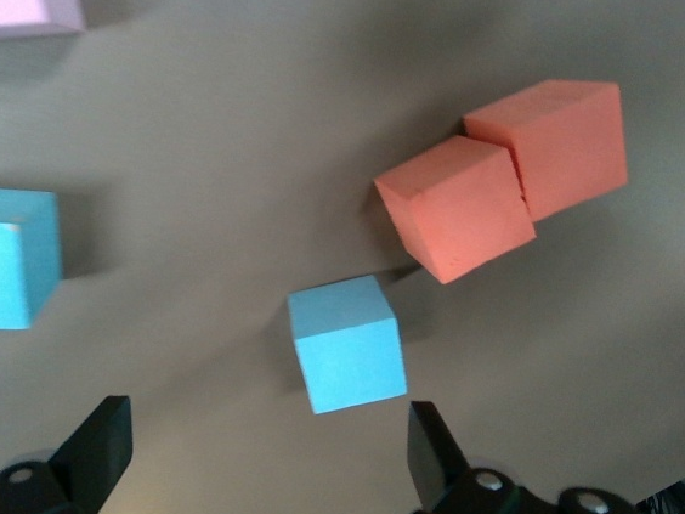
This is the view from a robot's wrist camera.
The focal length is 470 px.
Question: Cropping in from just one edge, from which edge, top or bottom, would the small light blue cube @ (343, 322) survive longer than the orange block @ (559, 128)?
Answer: top

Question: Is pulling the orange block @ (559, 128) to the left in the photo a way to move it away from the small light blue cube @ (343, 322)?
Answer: no

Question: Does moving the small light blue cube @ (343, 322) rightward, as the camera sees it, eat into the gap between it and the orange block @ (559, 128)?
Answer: yes

